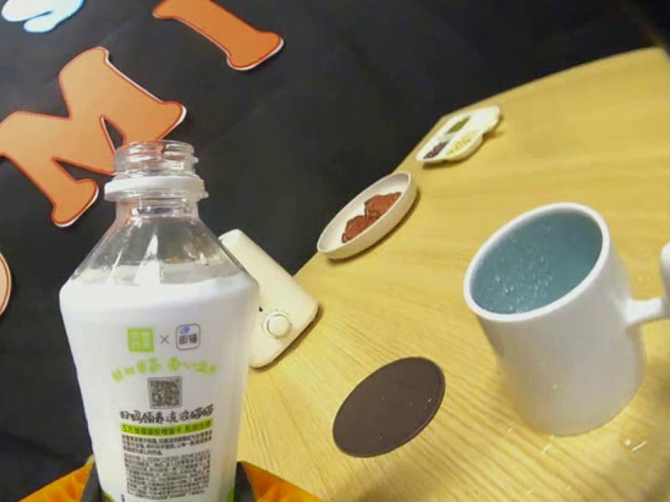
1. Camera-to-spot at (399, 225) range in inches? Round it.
It's roughly 18 in from the lens.
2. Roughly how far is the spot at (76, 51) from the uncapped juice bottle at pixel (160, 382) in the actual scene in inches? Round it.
Around 34 in.
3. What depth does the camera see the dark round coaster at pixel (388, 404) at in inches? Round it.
8 in.
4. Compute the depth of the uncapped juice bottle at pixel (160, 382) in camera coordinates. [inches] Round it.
The uncapped juice bottle at pixel (160, 382) sits about 3 in away.
